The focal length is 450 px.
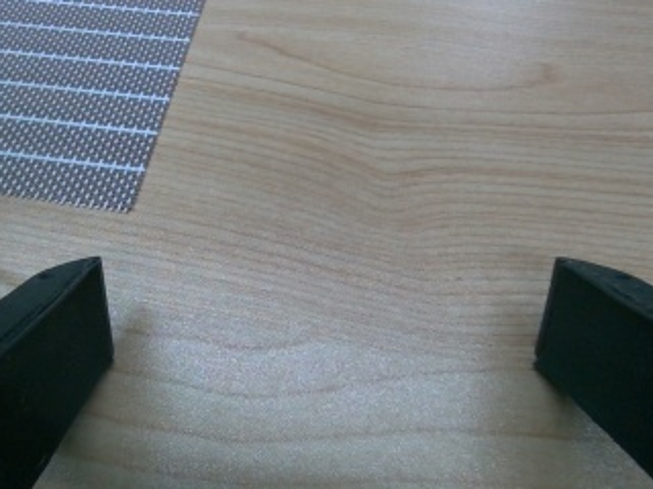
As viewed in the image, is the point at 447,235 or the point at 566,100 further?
the point at 566,100

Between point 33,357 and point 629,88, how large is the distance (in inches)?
6.61

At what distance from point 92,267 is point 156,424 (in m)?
0.035

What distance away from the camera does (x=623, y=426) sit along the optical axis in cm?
6.9

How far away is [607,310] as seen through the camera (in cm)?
7.1

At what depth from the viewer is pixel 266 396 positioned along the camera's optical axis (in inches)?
3.63

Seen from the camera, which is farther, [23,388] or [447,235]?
[447,235]

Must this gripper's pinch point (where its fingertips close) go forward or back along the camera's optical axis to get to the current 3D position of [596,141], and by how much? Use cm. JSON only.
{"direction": "forward", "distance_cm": 1.8}

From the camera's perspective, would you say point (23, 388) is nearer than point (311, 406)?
Yes

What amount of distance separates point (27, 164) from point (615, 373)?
137mm

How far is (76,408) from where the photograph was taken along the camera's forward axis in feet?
0.233

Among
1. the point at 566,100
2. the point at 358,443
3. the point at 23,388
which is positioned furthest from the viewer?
the point at 566,100

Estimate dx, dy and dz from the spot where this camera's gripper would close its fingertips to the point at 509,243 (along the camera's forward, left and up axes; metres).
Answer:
(0.001, -0.047, 0.007)

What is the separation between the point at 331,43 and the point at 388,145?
4.3 centimetres

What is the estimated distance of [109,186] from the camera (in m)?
0.111

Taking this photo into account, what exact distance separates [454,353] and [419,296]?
0.048 ft

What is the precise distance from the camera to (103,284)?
8.0cm

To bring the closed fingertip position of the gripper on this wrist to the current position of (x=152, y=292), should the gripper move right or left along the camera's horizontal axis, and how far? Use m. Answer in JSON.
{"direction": "left", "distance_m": 0.039}

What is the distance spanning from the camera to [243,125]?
12.3 centimetres

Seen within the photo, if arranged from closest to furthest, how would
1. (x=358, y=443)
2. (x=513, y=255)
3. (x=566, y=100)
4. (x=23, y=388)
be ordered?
1. (x=23, y=388)
2. (x=358, y=443)
3. (x=513, y=255)
4. (x=566, y=100)

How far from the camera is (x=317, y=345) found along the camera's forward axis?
0.098m

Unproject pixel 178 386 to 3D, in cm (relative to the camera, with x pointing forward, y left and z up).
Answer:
(9.1, 3.1, -3.0)

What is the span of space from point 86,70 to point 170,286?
7.8 cm

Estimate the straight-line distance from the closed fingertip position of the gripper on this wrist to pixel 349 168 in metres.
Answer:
0.029

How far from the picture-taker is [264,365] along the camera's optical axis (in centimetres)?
9.5

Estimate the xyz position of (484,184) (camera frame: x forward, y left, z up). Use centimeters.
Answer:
(12.1, -4.1, 1.6)

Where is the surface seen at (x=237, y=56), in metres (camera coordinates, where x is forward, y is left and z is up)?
(0.135, 0.028, 0.059)
